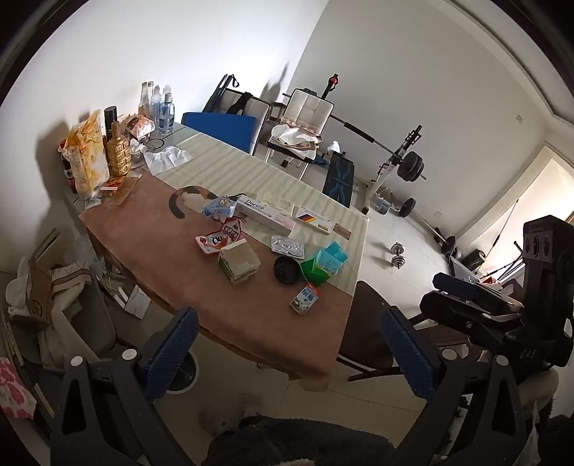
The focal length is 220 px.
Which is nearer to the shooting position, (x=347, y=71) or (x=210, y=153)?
(x=210, y=153)

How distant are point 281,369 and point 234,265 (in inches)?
12.15

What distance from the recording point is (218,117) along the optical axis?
109.3 cm

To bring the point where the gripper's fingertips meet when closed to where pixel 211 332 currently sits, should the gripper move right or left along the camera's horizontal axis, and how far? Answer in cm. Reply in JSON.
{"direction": "left", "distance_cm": 19.1}

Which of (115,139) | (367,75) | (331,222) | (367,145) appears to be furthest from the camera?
(367,145)

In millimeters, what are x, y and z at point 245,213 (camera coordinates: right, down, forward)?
(-141, -98, 711)

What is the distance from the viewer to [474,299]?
159mm

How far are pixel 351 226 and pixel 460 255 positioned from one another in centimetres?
277.9

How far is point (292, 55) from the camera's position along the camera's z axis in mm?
1605

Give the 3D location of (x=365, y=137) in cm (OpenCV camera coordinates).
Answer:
(74.6, -103.4, 188.7)

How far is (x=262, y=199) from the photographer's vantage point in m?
0.79

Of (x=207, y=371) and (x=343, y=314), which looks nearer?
(x=343, y=314)

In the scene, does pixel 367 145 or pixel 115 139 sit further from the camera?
pixel 367 145

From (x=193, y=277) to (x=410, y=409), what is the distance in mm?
1779

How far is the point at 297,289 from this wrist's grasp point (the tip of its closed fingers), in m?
0.50

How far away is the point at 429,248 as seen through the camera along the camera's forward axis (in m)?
2.44

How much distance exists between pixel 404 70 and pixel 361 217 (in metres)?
1.92

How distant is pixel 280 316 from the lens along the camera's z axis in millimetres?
559

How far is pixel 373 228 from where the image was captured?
2.12m

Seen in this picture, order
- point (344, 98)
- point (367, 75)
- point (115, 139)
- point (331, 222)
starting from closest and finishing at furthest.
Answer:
1. point (115, 139)
2. point (331, 222)
3. point (367, 75)
4. point (344, 98)

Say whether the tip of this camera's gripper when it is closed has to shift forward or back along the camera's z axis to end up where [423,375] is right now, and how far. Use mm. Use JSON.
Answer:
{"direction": "back", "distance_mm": 64}

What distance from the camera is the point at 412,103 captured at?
1.70 m

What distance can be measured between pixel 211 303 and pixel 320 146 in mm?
2379

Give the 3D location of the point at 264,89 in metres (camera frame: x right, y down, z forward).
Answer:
(-0.225, -1.418, 1.670)

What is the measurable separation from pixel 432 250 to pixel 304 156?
2068mm

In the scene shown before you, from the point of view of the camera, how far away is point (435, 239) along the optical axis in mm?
2634

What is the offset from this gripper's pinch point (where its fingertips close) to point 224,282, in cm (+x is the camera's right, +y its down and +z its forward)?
(-16.9, 6.9, 42.8)
